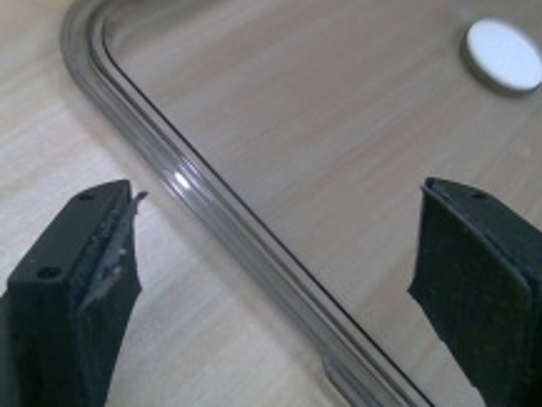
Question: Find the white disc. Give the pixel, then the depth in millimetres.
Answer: (503, 56), 230 millimetres

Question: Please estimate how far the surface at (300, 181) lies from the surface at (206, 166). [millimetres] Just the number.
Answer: 31

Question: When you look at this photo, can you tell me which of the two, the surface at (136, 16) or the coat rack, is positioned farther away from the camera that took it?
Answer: No coat rack in this image.

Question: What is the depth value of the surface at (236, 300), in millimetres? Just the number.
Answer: 147

